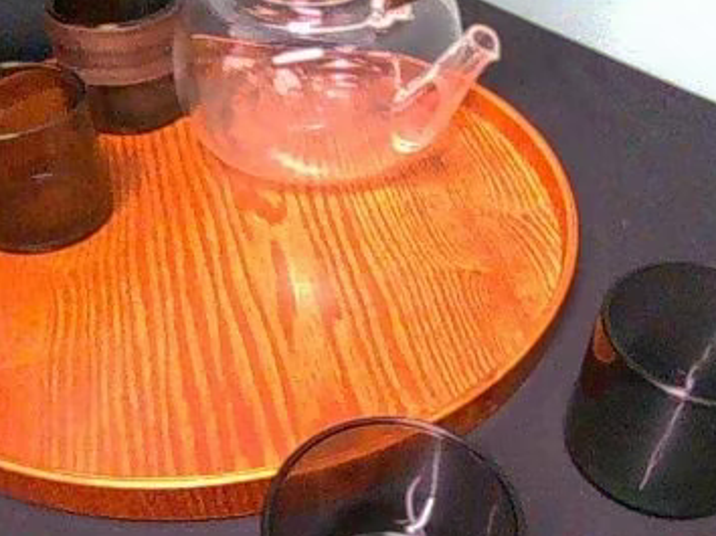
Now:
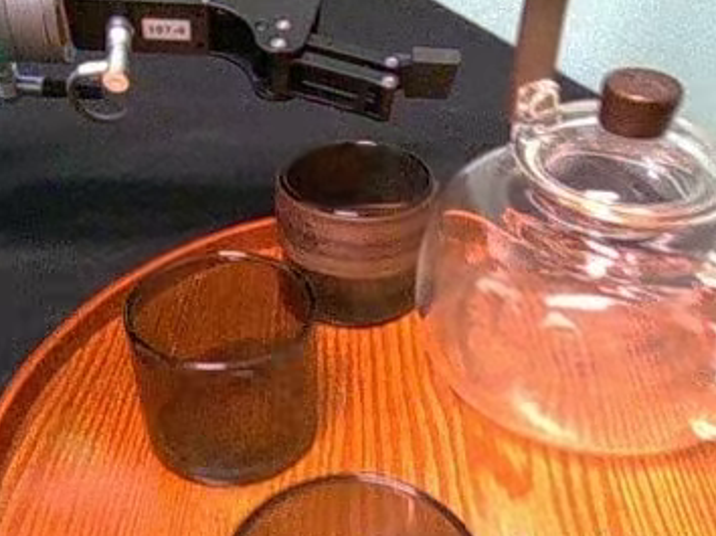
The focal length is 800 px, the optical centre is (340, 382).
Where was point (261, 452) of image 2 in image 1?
[71, 223]
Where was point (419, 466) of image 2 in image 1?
[198, 216]
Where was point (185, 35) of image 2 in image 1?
out of view
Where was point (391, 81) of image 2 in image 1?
out of view
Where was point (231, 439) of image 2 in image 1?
[40, 208]
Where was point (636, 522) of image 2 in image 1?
[364, 224]
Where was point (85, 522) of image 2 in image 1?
out of view
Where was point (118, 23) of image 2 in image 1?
out of view
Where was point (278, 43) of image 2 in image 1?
out of view
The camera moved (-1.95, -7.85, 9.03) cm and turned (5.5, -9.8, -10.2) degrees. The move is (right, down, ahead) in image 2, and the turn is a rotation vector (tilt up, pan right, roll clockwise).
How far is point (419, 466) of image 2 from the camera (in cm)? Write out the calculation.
Same point in image 1: (198, 216)
Lens distortion: small
Without the rotation = (198, 216) rotated by (-5.5, 9.8, 10.2) degrees = (361, 286)
Disparity in y = 286 - 466 = -180 px
Pixels from centre = 286 - 382 = -96 px
Depth = (focal length * move down - pixels from centre * move ahead) / disparity = (800 * (-7.85) - (-96) * 9.03) / (-180) = (-6280 - (-866.88)) / (-180) = -5413.12 / (-180) = 30.1 cm
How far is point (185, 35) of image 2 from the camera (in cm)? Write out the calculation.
Same point in image 1: out of view, so can't triangulate
Depth by eye: about 31.6 cm
